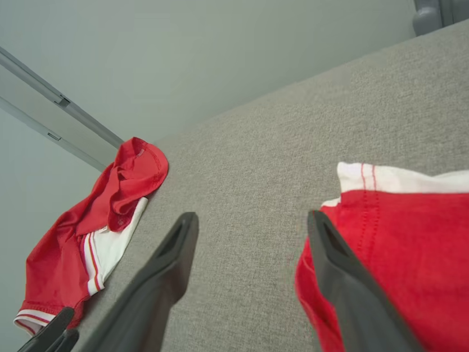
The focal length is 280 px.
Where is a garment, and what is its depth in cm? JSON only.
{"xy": [76, 255], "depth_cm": 33.3}
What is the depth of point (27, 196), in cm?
69.6
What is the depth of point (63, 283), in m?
0.316
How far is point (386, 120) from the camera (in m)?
0.191
